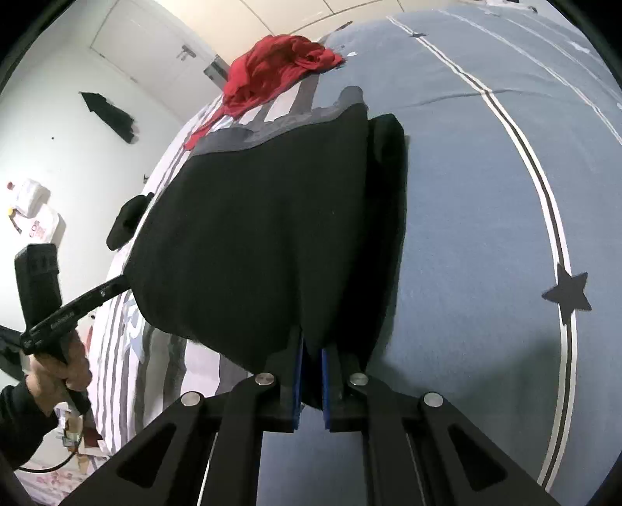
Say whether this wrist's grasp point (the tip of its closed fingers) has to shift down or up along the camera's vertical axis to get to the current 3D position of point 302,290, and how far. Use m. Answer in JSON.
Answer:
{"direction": "up", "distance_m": 0.025}

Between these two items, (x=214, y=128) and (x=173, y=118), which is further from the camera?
(x=173, y=118)

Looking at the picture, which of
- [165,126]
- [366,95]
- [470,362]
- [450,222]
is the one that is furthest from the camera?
[165,126]

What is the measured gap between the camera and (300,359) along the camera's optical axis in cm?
9.2

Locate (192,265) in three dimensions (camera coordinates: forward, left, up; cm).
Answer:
(16.1, 8.7, 0.2)

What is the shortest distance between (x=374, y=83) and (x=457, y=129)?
0.170m

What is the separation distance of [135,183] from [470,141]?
99.57 inches

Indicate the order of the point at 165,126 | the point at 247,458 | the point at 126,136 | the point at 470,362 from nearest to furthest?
the point at 247,458
the point at 470,362
the point at 126,136
the point at 165,126

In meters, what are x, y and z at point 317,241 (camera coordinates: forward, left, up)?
(0.137, -0.004, 0.016)

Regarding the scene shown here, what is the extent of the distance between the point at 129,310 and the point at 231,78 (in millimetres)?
549

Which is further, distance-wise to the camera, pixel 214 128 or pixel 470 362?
pixel 214 128

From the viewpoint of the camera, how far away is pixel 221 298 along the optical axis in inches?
5.81

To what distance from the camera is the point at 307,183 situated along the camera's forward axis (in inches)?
6.09

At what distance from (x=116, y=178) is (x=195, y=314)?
2.387m

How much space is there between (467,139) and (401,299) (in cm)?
15.3

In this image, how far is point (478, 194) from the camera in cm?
13.2

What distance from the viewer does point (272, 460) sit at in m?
0.136

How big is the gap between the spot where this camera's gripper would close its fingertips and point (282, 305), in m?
0.023

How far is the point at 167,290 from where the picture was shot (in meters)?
0.165

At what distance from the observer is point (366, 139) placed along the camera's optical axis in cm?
15.2

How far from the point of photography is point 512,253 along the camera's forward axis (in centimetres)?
10.8

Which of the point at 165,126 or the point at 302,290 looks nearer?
the point at 302,290

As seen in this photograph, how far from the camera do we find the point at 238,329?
0.459 feet

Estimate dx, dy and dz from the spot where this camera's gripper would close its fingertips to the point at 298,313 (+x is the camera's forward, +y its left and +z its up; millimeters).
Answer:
(0, 7, 12)

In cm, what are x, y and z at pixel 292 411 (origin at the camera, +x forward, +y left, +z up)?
(6.6, 0.5, -4.5)

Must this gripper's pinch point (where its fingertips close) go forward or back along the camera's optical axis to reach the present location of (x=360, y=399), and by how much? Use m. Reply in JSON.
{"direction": "back", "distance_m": 0.059}

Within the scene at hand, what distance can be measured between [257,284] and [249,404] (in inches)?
3.38
